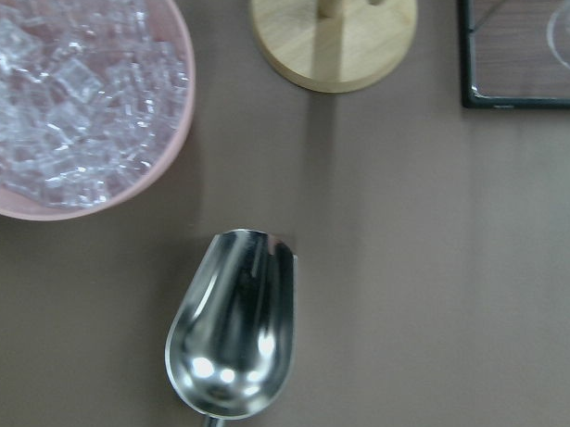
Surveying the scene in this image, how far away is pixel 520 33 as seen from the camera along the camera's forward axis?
1.274 ft

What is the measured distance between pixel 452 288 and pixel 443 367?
0.221ft

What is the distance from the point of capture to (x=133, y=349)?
38.3cm

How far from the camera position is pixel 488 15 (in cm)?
38.9

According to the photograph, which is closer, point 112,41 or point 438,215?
point 112,41

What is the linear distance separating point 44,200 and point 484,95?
1.244 ft

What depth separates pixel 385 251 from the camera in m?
0.377

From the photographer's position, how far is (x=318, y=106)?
39.2 centimetres

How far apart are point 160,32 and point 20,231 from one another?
0.227 m

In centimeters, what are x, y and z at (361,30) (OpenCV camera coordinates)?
(6.8, -16.5, 38.5)

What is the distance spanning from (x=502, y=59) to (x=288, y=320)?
299 millimetres

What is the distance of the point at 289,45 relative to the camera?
1.268 ft

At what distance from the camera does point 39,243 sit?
1.298 feet

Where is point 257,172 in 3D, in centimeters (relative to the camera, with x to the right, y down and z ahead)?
(-2.5, -3.7, 38.9)

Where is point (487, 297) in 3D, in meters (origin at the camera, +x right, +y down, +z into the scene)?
(0.175, 0.073, 0.370)

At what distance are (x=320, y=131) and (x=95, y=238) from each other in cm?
22.8

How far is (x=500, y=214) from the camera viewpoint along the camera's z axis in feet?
1.232

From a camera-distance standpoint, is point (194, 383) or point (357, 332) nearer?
point (194, 383)

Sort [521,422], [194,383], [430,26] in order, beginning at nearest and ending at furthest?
[194,383], [521,422], [430,26]

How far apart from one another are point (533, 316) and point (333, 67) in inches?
10.92

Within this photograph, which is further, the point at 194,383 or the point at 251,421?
the point at 251,421

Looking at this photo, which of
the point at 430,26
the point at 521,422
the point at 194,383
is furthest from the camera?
the point at 430,26

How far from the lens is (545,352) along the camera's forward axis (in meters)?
0.363
